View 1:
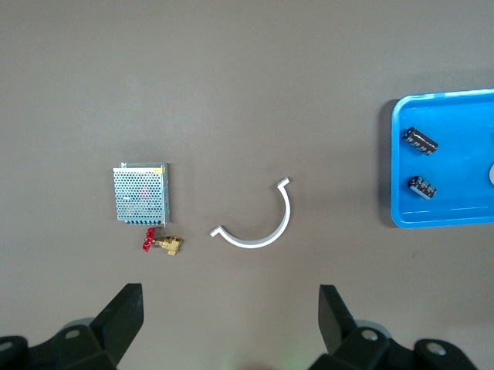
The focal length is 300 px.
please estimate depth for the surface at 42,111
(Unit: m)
Roughly 0.608 m from the viewpoint.
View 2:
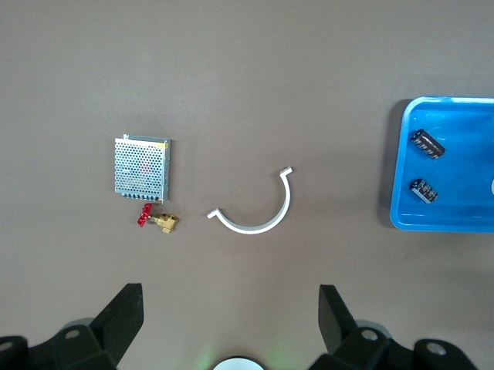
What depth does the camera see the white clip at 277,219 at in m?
Its depth is about 0.621 m.
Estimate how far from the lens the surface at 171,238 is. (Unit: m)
Roughly 0.659 m.
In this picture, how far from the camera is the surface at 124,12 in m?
I'd say 0.561 m.
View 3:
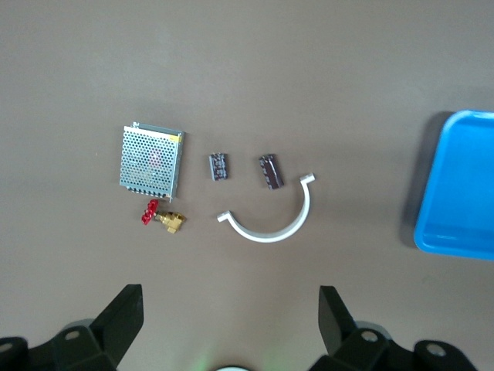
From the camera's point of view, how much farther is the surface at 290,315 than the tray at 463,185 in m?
The surface at 290,315 is 0.090 m farther back.
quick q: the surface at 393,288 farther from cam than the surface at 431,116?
Yes.
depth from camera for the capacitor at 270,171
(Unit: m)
I'd say 0.544 m.
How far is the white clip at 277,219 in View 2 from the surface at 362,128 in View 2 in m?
~0.250 m
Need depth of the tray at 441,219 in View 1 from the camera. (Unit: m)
0.610 m or so.
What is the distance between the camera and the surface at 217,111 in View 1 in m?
Depth: 0.601 m.
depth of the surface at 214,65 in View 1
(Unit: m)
Roughly 0.585 m.
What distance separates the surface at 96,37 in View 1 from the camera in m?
0.579 m, roughly.
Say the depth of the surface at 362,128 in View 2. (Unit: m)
0.595 m, roughly.
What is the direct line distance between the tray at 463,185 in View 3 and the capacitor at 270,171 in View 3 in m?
I get 0.365 m.
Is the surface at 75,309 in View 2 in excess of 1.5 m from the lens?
No.
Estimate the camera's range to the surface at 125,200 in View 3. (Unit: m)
It's roughly 0.597 m from the lens.
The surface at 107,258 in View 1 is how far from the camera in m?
Looks like 0.666 m.
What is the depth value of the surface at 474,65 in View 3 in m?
The depth is 0.508 m.
